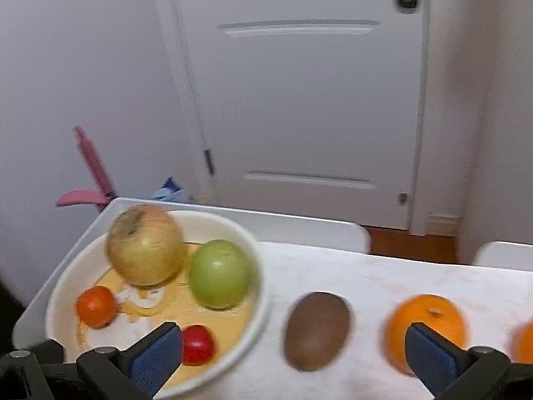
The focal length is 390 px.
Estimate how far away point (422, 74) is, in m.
1.04
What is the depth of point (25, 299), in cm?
76.6
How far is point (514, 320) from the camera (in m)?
0.29
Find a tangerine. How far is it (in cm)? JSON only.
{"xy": [438, 314], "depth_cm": 25.6}
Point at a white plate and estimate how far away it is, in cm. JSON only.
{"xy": [200, 226], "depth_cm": 37.8}
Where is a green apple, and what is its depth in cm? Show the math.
Pixel: (220, 266)
Endpoints: (214, 308), (225, 240)
Apparent span = √((225 − 214)² + (308 − 240)²) = 69 px
Actual span ≈ 5.7 cm
Distance from the camera = focal length × actual span / apparent span = 390 × 5.7 / 69 = 32.2 cm
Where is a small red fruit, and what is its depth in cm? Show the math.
Pixel: (200, 344)
Endpoints: (198, 324), (198, 365)
Apparent span = 365 − 324 = 41 px
Actual span ≈ 3.1 cm
Distance from the camera = focal length × actual span / apparent span = 390 × 3.1 / 41 = 29.5 cm
